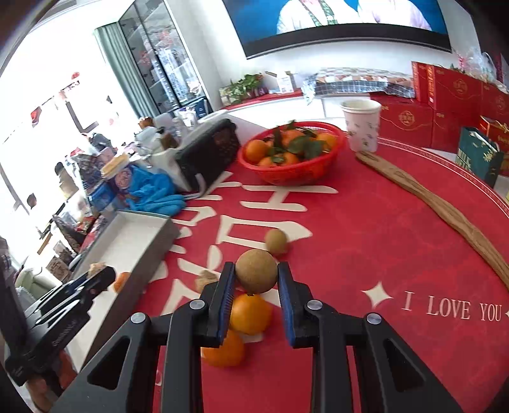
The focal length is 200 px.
Input: Which way does the paper cup slide in the picture if it's pulled away from the small brown fruit at pixel (276, 240), right or left?
Output: right
Input: After swapping the positions of the paper cup and the orange at pixel (228, 355) in an editor, which side of the orange at pixel (228, 355) is the paper cup on, left or right?
Output: left
Input: Were both items moved onto the same ray from the camera without changing their distances, which would be the occluder, the paper cup or the round brown fruit at pixel (255, 267)?
Output: the round brown fruit
